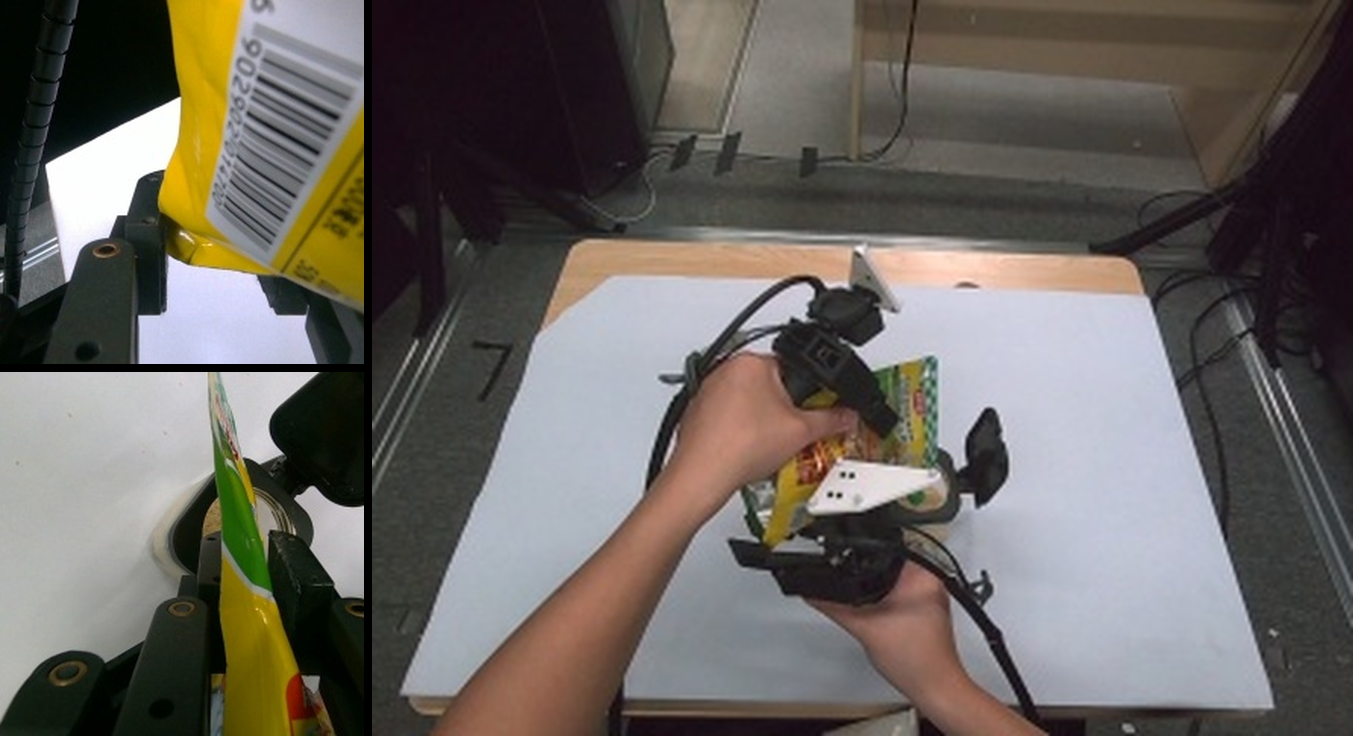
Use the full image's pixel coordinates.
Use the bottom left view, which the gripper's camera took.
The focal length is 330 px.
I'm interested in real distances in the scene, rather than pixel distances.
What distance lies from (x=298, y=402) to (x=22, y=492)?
18.2cm

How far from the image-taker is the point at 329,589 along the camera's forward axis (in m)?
0.076

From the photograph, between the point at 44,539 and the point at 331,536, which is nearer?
the point at 44,539

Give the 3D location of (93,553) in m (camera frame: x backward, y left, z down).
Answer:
(-0.243, 0.062, -0.001)

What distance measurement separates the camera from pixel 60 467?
237 millimetres

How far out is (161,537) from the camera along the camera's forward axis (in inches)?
10.07

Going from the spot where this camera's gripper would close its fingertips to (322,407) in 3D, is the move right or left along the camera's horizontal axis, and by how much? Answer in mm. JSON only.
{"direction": "right", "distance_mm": 44}

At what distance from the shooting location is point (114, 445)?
246 millimetres

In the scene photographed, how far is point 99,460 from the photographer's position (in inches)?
9.59

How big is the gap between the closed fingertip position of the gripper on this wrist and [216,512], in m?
0.077

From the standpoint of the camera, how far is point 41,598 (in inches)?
9.22

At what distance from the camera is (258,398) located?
0.277 m

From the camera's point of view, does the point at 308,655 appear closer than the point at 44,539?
Yes

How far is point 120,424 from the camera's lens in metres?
0.248

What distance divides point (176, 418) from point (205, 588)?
206mm

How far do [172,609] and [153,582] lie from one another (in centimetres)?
17.8

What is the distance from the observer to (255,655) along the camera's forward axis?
7.1 centimetres

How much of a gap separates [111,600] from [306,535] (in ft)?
0.474

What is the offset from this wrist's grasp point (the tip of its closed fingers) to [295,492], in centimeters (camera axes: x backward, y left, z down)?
(-8.4, -4.7, -3.9)

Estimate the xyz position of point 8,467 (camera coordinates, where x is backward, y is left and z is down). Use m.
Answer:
(-0.229, 0.113, -0.057)

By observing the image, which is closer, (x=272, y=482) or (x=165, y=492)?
(x=272, y=482)

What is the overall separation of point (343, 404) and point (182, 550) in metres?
0.104

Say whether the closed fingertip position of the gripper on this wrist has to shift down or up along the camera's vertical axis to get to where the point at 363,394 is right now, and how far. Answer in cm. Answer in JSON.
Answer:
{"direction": "up", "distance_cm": 7.1}

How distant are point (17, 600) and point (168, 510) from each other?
0.121 m

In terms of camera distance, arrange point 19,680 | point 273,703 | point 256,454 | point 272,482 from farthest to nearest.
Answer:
point 256,454, point 19,680, point 272,482, point 273,703

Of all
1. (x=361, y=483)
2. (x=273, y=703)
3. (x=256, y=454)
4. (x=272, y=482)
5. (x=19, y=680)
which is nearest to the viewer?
(x=273, y=703)

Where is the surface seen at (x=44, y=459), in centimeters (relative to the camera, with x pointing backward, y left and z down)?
(-23.4, 9.2, -6.5)
